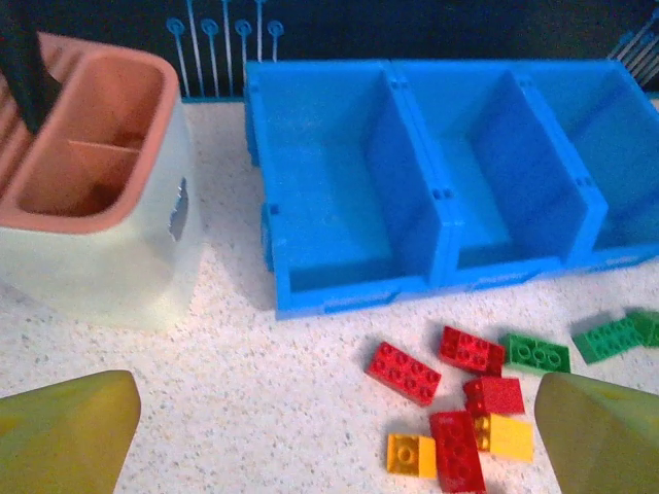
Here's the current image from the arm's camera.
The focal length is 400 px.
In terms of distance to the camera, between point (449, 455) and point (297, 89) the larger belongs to point (297, 89).
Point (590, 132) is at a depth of 516 mm.
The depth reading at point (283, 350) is 379 mm.
